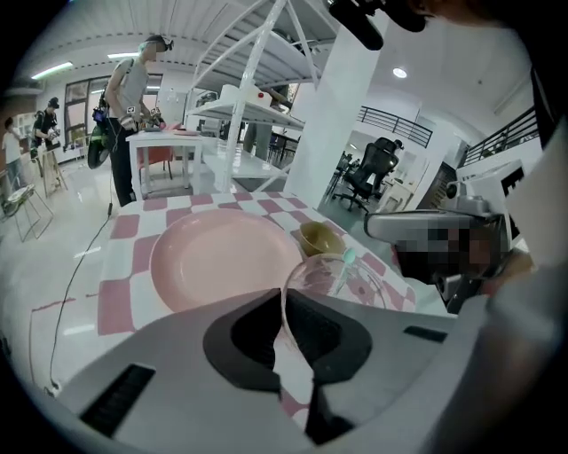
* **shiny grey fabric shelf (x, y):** no shiny grey fabric shelf visible
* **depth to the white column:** 636 millimeters
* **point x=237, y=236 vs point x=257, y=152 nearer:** point x=237, y=236
